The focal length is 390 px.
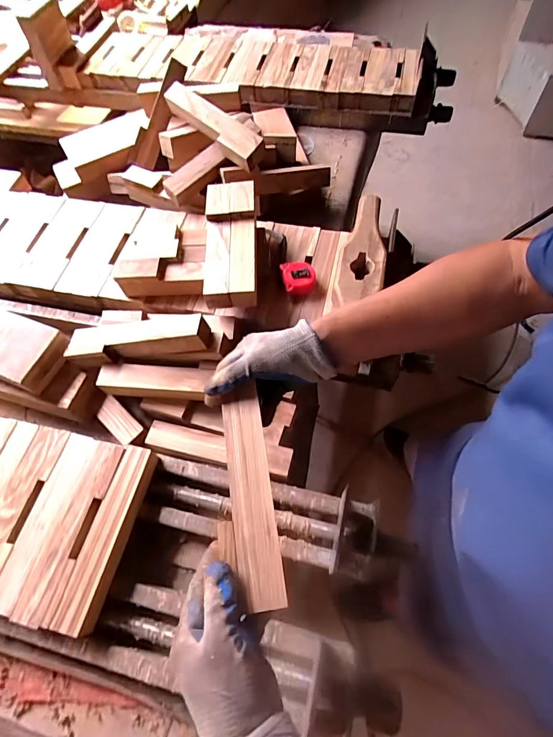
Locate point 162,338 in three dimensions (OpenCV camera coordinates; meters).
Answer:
(-0.188, -0.049, 0.633)

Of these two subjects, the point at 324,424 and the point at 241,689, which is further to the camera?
the point at 324,424

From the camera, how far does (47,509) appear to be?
0.572 meters

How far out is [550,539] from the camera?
0.259m

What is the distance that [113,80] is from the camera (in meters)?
1.120

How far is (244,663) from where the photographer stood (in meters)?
0.299

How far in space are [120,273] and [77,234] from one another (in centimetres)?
22.1

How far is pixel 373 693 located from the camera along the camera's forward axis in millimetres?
501

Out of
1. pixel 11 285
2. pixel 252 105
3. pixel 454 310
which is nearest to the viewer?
pixel 454 310

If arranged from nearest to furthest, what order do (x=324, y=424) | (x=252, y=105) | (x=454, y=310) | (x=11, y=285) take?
(x=454, y=310), (x=11, y=285), (x=252, y=105), (x=324, y=424)

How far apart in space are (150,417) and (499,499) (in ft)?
1.950

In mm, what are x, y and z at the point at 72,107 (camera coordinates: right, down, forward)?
(-652, -837, 1233)

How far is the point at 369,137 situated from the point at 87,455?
3.588 feet

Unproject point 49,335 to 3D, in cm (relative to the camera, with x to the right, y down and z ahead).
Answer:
(-39.9, -5.8, 67.7)

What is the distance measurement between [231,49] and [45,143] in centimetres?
73.3

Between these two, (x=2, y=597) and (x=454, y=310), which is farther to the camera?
(x=2, y=597)

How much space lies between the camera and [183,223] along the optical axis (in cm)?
80.1

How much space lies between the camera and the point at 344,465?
1.462 m

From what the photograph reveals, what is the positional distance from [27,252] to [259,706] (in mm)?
880

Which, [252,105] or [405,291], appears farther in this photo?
[252,105]

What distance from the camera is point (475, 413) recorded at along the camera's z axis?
1408 mm

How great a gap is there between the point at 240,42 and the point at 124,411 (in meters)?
1.265

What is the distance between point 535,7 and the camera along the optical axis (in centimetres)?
175.1
